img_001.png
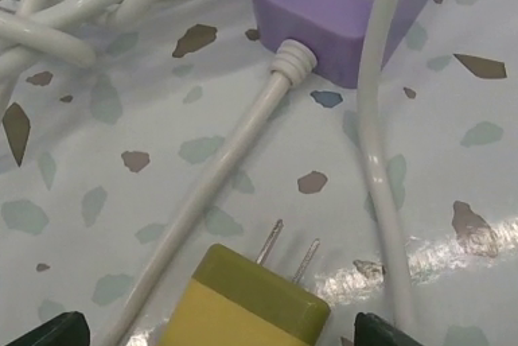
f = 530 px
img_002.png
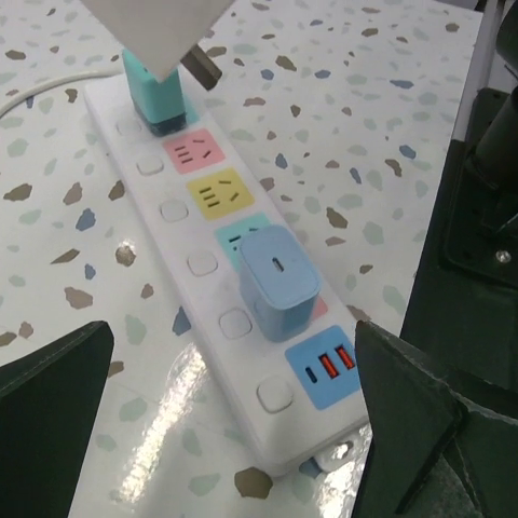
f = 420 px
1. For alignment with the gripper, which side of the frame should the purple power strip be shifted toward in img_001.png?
Left.
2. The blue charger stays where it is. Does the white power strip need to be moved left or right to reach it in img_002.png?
Right.
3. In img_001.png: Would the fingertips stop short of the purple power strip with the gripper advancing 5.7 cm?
Yep.
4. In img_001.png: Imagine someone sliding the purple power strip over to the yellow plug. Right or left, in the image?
Left.
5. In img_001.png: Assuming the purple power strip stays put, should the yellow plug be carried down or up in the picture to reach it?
Up.
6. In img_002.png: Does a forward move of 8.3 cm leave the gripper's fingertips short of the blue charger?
Nope.
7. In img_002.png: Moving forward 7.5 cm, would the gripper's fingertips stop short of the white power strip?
Yep.
